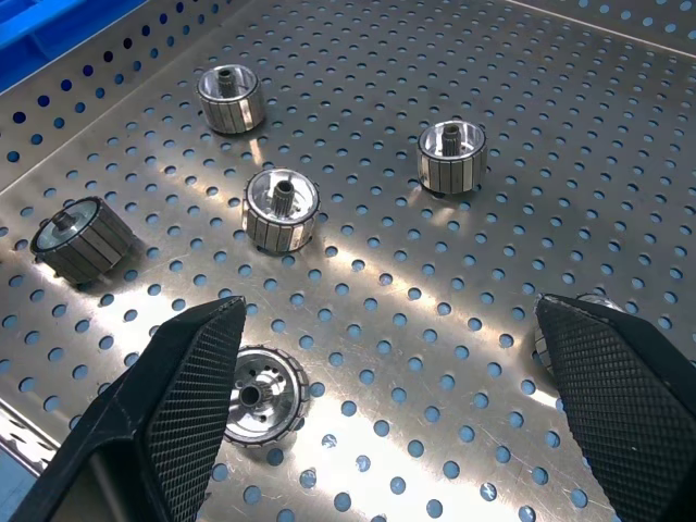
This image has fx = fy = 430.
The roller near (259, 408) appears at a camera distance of 16.4 cm.
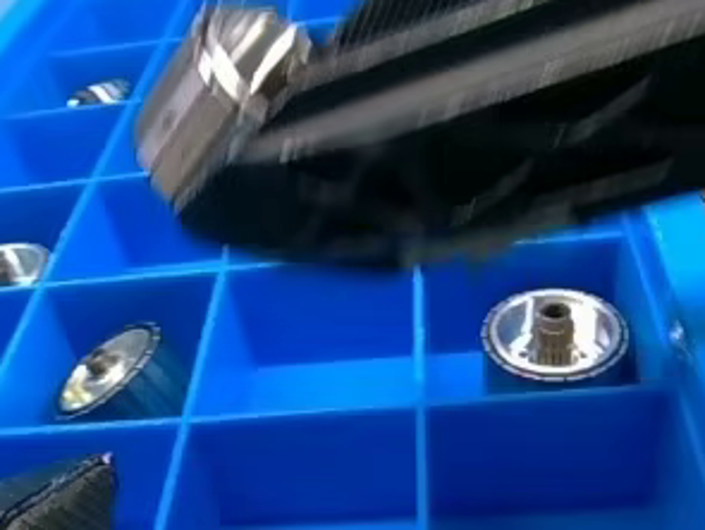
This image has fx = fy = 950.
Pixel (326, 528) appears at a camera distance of 20.6 cm.
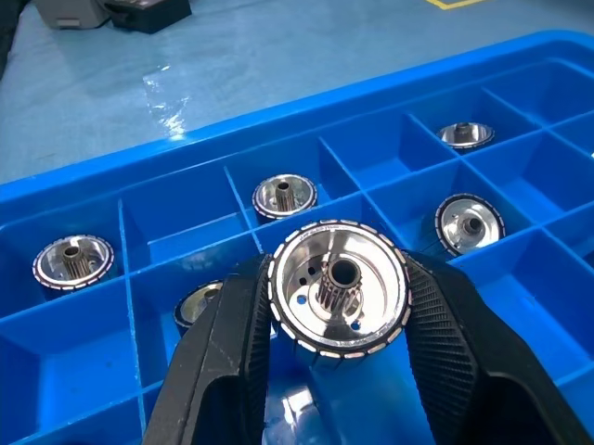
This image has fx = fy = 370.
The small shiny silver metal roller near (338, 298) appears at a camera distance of 8.5 cm.
